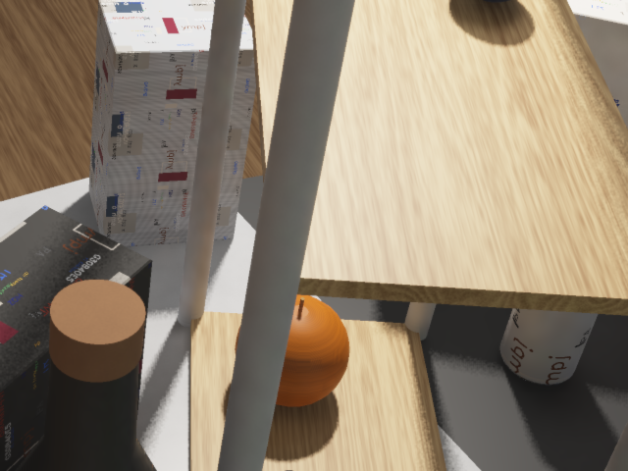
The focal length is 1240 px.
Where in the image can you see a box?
(159, 120)

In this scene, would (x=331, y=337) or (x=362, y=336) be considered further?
(x=362, y=336)

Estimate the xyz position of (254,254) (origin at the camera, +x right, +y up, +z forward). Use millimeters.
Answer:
(-19, -6, 402)

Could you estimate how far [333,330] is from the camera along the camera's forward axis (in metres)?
0.745

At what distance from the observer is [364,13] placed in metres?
0.560

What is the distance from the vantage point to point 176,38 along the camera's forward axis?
793 millimetres

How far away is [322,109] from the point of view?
1.187ft

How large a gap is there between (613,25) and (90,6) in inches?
90.80

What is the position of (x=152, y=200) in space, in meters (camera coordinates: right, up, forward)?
(-0.111, 0.024, 0.855)

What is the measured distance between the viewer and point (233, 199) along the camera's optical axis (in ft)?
2.874

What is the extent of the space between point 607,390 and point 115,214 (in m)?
0.357

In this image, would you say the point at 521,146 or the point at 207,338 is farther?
the point at 207,338

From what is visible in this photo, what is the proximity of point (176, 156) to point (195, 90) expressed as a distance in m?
0.053

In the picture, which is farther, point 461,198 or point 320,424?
point 320,424

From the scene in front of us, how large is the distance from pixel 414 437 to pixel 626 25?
0.962 feet

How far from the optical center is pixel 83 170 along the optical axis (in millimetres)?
2455

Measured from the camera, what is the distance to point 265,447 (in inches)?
18.14

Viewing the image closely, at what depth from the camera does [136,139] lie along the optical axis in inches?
32.20
